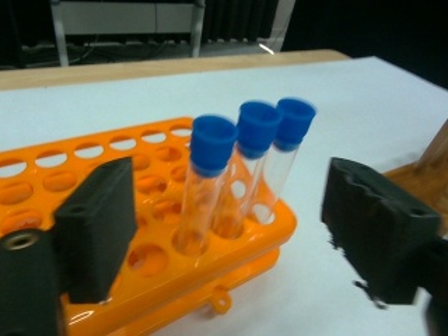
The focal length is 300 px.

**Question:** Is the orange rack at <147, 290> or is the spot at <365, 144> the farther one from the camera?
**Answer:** the spot at <365, 144>

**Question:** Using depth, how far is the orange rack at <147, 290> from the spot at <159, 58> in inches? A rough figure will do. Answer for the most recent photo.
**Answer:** about 82 inches

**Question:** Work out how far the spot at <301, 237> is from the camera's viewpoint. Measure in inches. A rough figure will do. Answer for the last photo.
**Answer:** about 9 inches

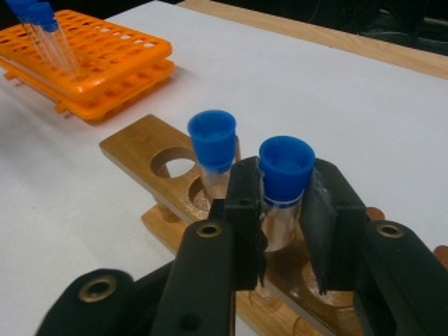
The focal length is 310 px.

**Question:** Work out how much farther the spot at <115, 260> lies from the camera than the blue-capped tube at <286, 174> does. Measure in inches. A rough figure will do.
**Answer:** about 5 inches

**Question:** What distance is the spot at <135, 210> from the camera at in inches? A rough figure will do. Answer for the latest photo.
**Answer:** about 10 inches

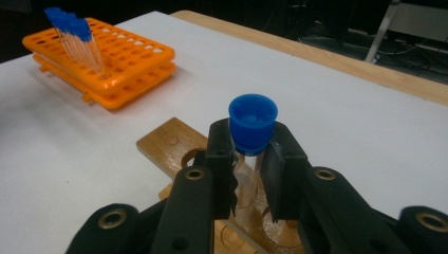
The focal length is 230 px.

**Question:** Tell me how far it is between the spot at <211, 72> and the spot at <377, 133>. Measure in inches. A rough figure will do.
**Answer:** about 10 inches

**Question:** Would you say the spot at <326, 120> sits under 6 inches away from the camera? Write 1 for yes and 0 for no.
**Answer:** 0

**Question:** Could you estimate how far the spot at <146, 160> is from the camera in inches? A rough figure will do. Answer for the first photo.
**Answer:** about 8 inches

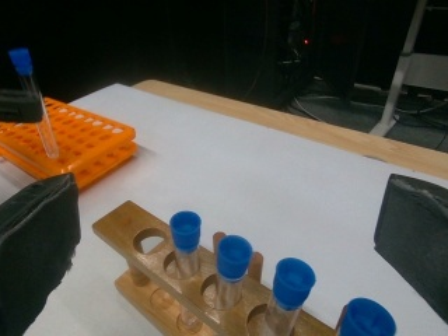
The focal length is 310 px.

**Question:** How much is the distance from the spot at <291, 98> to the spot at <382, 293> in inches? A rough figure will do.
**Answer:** about 73 inches

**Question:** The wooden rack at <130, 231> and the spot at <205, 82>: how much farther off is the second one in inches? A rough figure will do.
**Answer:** about 60 inches

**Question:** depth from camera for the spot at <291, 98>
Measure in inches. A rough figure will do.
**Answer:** about 79 inches

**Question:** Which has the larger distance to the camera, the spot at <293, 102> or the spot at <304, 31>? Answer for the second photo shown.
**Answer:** the spot at <304, 31>

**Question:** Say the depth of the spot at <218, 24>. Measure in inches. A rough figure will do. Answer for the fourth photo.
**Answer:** about 60 inches

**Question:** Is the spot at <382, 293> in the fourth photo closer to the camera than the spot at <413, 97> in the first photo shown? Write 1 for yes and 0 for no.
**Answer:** 1

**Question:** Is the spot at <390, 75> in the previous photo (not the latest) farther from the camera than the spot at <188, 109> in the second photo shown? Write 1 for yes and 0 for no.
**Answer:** 1

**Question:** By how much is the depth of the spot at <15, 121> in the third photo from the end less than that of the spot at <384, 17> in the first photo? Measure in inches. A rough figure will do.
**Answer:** 29 inches

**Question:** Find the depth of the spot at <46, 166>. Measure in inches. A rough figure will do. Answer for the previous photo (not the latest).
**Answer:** about 10 inches

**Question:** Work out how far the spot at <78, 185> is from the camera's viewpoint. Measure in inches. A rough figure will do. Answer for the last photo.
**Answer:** about 14 inches

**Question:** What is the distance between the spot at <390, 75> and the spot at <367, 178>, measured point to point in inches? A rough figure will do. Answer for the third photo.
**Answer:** about 10 inches

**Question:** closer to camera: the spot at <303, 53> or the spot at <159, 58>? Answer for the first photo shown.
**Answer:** the spot at <303, 53>

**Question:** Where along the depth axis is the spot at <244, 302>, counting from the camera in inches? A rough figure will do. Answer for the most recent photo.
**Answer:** about 6 inches

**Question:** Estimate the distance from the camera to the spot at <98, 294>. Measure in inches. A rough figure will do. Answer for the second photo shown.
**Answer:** about 2 inches

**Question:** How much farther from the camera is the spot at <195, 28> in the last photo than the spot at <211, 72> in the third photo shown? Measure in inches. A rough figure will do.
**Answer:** 47 inches

